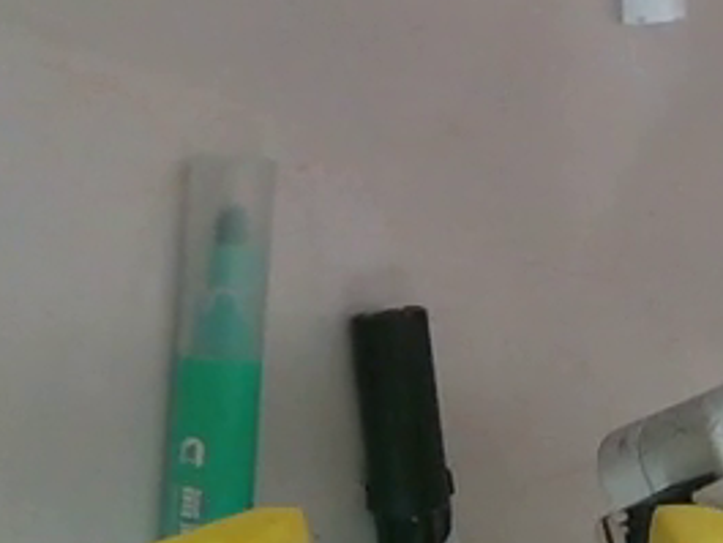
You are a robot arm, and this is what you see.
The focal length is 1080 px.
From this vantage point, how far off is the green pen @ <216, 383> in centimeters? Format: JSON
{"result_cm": 19.1}
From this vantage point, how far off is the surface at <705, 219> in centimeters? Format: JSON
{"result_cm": 26.6}
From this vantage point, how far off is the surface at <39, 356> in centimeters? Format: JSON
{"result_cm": 18.6}
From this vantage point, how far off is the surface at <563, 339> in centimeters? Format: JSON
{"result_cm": 24.3}
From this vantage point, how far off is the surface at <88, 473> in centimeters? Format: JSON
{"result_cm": 19.0}
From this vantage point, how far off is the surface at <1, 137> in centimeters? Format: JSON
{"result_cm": 18.2}
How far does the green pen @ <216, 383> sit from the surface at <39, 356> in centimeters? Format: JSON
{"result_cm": 2.9}
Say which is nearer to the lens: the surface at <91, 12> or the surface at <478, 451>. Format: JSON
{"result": "surface at <91, 12>"}
